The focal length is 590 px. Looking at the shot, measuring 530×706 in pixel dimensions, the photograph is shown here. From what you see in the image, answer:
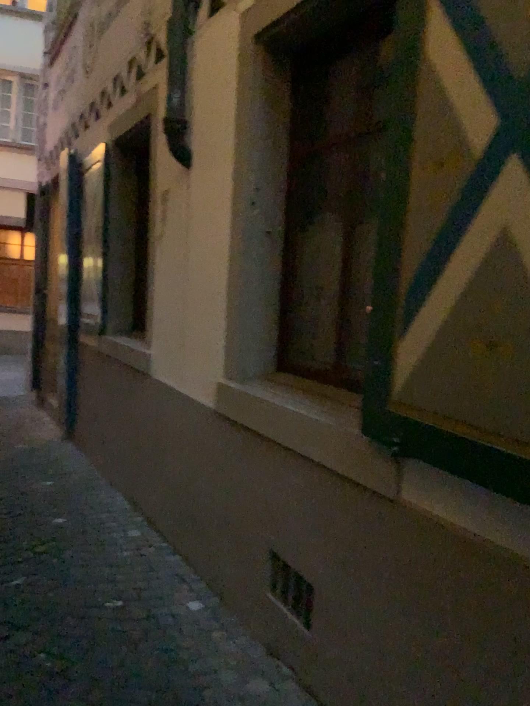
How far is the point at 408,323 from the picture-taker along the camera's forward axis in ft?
5.27

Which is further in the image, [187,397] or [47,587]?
[187,397]

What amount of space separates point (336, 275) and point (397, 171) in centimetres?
90

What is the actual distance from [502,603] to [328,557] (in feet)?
2.35

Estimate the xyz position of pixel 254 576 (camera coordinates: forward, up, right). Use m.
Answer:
(2.49, -0.98, -0.04)

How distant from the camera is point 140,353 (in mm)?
4090

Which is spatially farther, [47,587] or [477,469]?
[47,587]

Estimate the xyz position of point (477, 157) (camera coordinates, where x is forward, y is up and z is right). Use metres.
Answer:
(1.38, 0.44, 0.50)

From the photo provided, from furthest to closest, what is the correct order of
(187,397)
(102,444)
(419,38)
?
(102,444) > (187,397) > (419,38)

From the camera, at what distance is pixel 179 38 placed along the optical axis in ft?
10.5

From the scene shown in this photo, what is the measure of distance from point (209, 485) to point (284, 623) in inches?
32.8

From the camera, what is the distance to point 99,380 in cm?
455

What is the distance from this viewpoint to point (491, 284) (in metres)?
1.34

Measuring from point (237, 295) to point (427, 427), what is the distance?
4.34 ft

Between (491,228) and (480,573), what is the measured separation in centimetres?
83

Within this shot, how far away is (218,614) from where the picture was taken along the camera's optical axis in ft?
8.36

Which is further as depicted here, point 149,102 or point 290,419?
point 149,102

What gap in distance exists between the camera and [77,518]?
3.58 meters

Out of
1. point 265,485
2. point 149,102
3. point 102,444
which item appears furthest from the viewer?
point 102,444

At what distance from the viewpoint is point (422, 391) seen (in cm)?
155

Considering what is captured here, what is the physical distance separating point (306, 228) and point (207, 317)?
27.9 inches

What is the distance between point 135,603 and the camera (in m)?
2.61

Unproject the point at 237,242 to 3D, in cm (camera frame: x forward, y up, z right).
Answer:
(263, 46, -12)
